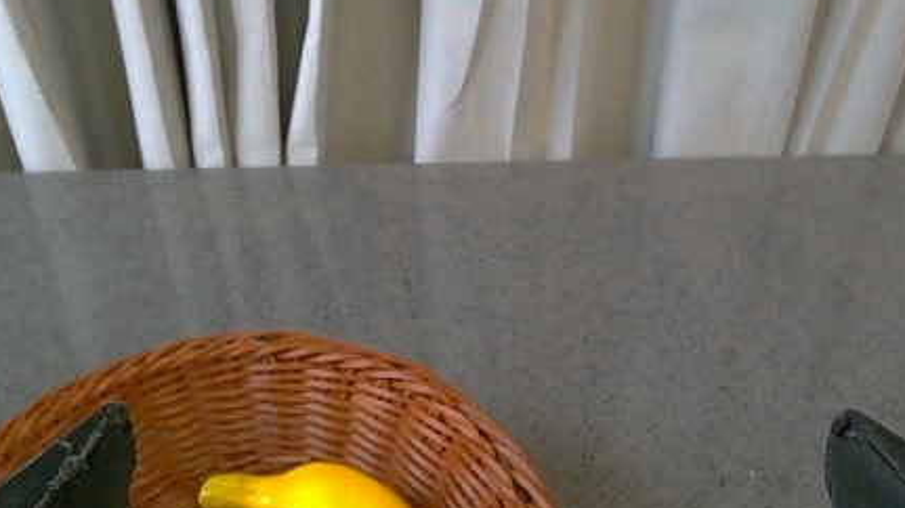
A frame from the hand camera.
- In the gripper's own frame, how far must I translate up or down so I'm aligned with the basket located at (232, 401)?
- Move the gripper 17.9 centimeters down.
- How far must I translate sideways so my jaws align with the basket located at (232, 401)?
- Probably 8.9 centimeters to the left.
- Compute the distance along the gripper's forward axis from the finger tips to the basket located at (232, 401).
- Roughly 21.4 centimeters ahead of the tips.
